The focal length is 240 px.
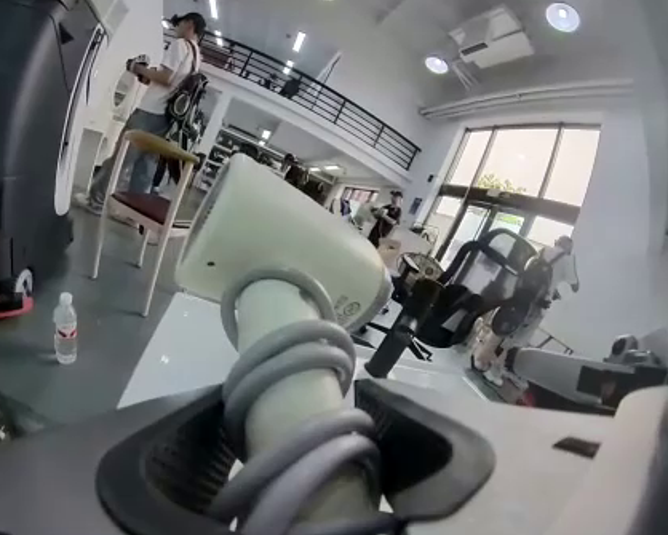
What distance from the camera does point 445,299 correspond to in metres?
1.36

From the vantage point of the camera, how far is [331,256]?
0.12 meters

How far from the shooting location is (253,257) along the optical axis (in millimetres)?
99

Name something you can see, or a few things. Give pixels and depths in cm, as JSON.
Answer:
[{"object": "dryer", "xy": [288, 246], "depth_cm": 10.6}]

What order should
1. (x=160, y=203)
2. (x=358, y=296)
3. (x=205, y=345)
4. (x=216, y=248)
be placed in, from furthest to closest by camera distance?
(x=160, y=203) > (x=205, y=345) > (x=358, y=296) > (x=216, y=248)

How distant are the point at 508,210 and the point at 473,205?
3.156ft

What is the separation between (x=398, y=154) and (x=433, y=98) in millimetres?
2168

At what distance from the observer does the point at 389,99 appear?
613.0cm

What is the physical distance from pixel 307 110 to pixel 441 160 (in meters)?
3.85

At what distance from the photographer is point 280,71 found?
4.83 metres

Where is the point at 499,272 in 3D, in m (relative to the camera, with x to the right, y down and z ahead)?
(0.906, 0.025, 1.219)

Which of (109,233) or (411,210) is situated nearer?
(109,233)

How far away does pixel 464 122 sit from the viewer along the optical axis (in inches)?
230.38

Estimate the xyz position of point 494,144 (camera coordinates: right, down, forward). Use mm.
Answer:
(4181, -3093, 5347)

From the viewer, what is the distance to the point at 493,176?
524.2cm

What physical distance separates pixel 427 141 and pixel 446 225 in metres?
2.88

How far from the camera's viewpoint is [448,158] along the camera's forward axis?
6.18m

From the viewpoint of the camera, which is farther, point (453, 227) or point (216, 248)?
point (453, 227)
